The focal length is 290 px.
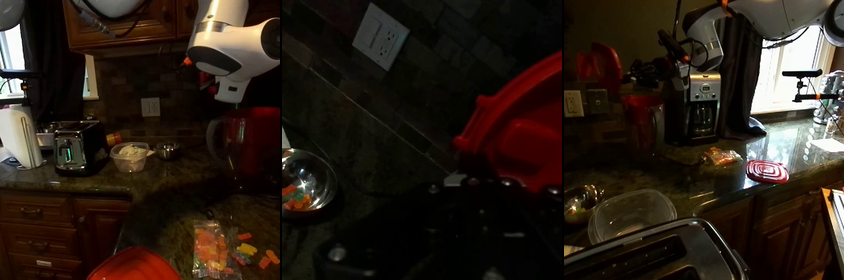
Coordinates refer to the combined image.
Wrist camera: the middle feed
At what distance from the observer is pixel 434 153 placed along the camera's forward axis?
0.766 meters

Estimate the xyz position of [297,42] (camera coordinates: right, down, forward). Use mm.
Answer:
(-332, -261, 763)

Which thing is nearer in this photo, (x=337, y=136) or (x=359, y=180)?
(x=359, y=180)

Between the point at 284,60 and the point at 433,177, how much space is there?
0.489 metres

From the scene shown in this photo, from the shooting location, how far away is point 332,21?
0.709 m

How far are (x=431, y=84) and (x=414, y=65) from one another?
0.201ft

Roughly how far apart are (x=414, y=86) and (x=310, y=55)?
30.2cm

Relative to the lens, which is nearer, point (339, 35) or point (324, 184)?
point (324, 184)

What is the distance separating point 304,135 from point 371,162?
153mm

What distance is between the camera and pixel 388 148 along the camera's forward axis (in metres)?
0.709

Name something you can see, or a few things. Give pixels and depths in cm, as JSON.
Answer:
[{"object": "metal bowl", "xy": [295, 181], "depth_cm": 45.5}]

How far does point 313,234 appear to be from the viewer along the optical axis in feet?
1.454

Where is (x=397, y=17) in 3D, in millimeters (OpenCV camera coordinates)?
(-57, -282, 655)

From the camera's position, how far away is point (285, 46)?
0.779 metres

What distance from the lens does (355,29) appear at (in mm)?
698

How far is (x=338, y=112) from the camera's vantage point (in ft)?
2.312

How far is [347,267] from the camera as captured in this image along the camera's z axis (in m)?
0.082
